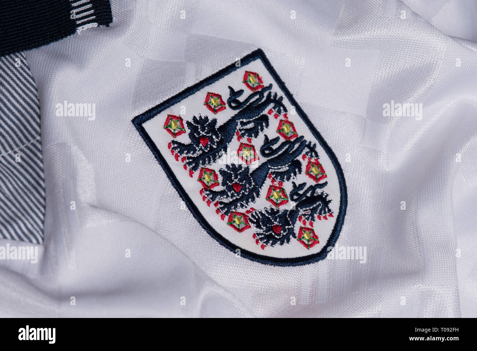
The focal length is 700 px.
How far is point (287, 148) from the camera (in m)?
0.262
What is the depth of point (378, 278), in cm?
26.2
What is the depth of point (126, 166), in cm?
25.5
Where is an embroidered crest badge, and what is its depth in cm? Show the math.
Position in the image: (251, 163)
Endpoints: (186, 89), (325, 255)
Apparent size = √((325 − 186)² + (255 − 89)²) = 217 px
Actual size ≈ 8.0 cm
Depth = focal length × actual size ÷ apparent size = 700 × 8.0 ÷ 217 = 25.8 cm
